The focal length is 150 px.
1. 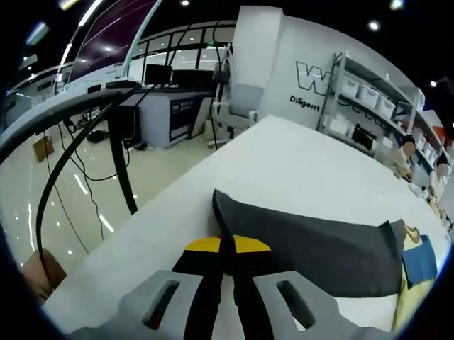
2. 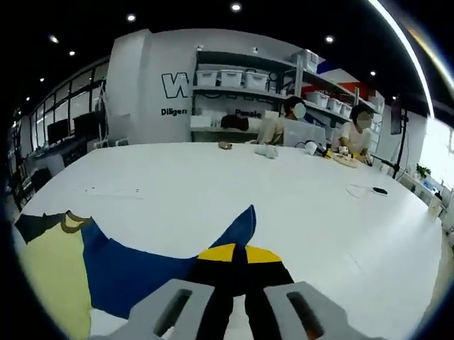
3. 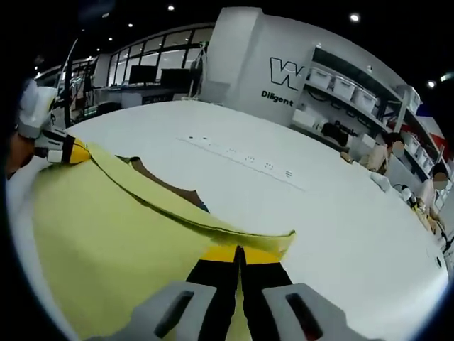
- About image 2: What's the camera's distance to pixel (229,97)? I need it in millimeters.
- approx. 2245 mm
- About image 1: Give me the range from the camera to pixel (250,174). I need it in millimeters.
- approx. 257 mm
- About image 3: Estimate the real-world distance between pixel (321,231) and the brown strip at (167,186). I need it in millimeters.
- approx. 211 mm
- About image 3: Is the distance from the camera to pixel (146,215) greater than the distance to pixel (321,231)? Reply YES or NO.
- NO
